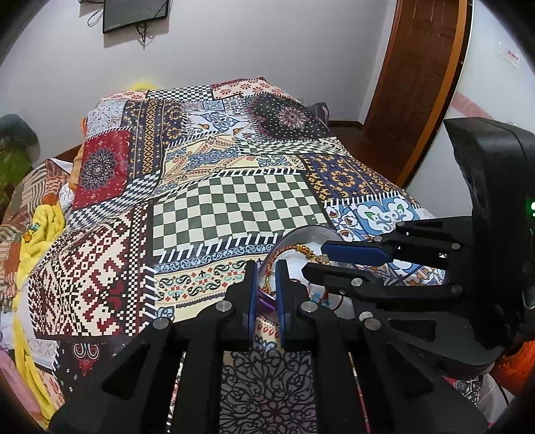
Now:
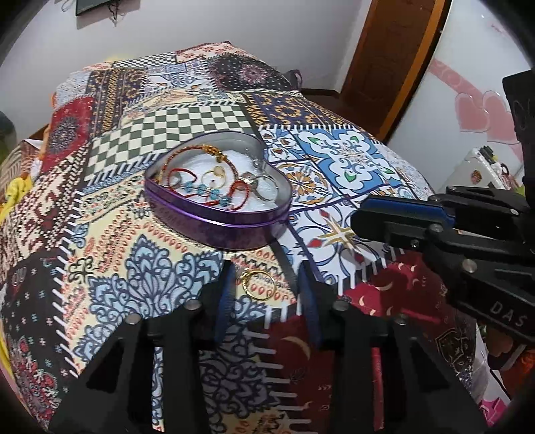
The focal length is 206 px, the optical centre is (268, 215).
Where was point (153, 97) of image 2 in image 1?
[197, 142]
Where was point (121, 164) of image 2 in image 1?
[198, 245]
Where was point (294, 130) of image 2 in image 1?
[353, 205]
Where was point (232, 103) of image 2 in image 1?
[294, 172]
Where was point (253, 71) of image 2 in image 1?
[292, 114]
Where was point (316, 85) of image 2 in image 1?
[341, 117]
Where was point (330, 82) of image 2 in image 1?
[354, 113]
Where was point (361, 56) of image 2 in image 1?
[384, 87]
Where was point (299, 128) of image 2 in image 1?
[356, 201]
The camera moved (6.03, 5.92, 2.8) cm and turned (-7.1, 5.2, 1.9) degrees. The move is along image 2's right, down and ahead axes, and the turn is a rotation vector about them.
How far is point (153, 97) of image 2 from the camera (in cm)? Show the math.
Match in image 1: (197, 142)
Lens distortion: too large to triangulate
Depth ≈ 36.7 cm
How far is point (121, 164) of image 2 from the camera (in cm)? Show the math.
Match in image 1: (198, 245)
Lens distortion: too large to triangulate
Depth ≈ 16.3 cm
